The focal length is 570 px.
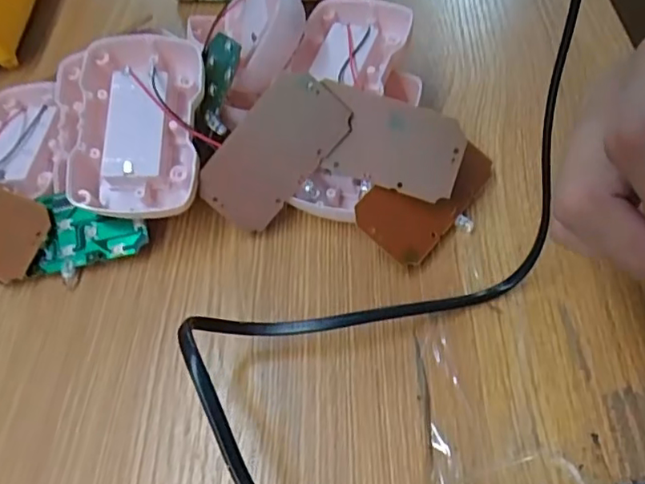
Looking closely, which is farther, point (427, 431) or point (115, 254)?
point (115, 254)

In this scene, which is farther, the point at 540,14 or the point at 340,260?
the point at 540,14

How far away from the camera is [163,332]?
9.99 inches

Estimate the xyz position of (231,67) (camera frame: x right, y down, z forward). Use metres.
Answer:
(-0.041, -0.081, 0.271)

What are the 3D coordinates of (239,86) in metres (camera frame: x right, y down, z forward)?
(-0.040, -0.077, 0.289)

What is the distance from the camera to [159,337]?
0.25 meters

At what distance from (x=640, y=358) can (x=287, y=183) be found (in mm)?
165

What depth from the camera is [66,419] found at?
23.8 cm

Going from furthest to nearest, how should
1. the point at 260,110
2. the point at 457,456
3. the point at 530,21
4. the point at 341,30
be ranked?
1. the point at 530,21
2. the point at 341,30
3. the point at 260,110
4. the point at 457,456

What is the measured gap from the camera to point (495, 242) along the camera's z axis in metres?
0.25

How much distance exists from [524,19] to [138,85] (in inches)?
9.04

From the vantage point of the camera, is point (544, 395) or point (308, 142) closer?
point (544, 395)

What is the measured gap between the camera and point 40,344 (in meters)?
0.26

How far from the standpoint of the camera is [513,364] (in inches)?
8.63

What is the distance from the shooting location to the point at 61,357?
0.26 metres

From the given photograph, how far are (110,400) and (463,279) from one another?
0.501ft

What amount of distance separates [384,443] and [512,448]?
4.6 cm

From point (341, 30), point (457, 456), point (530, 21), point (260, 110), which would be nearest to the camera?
point (457, 456)

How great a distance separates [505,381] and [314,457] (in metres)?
0.08

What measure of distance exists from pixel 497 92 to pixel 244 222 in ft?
0.52

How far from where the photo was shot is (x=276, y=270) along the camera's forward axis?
264 mm

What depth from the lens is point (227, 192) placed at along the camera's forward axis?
0.876 ft

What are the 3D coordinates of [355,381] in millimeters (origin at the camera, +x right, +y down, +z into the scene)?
(14, 55, 228)
